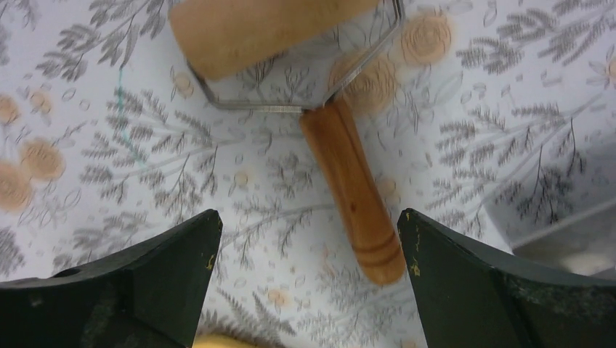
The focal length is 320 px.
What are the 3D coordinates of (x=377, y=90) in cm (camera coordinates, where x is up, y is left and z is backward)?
(5.0, -3.8, -18.1)

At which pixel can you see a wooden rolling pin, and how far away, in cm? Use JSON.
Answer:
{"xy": [352, 196], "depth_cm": 17.6}

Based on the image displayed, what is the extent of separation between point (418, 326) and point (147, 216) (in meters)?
0.21

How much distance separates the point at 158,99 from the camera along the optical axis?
194mm

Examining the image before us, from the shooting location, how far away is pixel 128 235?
0.23m

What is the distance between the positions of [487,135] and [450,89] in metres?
0.04

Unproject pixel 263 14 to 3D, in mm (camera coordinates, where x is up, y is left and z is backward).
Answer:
(75, 22, -142)

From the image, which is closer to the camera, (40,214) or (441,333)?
(441,333)

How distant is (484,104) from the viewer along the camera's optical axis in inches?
7.03

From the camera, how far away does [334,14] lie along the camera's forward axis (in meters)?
0.15

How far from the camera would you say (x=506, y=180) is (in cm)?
19.2

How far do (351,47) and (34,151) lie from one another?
0.22 metres

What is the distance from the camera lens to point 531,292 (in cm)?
6.0

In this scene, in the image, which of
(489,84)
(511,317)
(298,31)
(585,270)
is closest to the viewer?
(511,317)

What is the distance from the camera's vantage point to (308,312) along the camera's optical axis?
0.776 ft

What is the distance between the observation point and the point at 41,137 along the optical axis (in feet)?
0.69

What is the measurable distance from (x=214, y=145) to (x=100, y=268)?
0.426 ft

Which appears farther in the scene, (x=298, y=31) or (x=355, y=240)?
(x=355, y=240)
